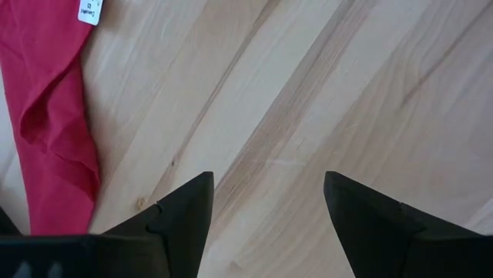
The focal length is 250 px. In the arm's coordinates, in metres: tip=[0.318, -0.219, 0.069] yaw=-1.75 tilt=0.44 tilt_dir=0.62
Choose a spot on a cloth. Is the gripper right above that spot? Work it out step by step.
Cloth: pixel (43, 33)
Where the gripper would land: (297, 162)
Error right in the picture ≈ -0.267 m
Error up in the picture ≈ 0.126 m
Picture right, in the arm's axes = (cos(yaw), sin(yaw)) = (cos(-1.75), sin(-1.75)) = (-0.178, -0.984)
Picture up, in the arm's axes = (-sin(yaw), cos(yaw)) = (0.984, -0.178)
Move = error right × picture right + error up × picture up = -0.267 × (-0.178, -0.984) + 0.126 × (0.984, -0.178) = (0.172, 0.240) m
Target = tip + move = (0.318, -0.219) + (0.172, 0.240) = (0.490, 0.021) m
Length of the move = √(0.172² + 0.240²) = 0.295 m
Lined up (within 0.02 m)? 0.295 ≥ 0.02, so no
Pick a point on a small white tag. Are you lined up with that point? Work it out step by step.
Small white tag: pixel (91, 11)
Where the gripper would land: (297, 162)
Error right in the picture ≈ -0.191 m
Error up in the picture ≈ 0.135 m
Picture right, in the arm's axes = (cos(yaw), sin(yaw)) = (cos(-1.75), sin(-1.75)) = (-0.178, -0.984)
Picture up, in the arm's axes = (-sin(yaw), cos(yaw)) = (0.984, -0.178)
Move = error right × picture right + error up × picture up = -0.191 × (-0.178, -0.984) + 0.135 × (0.984, -0.178) = (0.167, 0.164) m
Target = tip + move = (0.318, -0.219) + (0.167, 0.164) = (0.485, -0.055) m
Length of the move = √(0.167² + 0.164²) = 0.234 m
Lined up (within 0.02 m)? 0.234 ≥ 0.02, so no
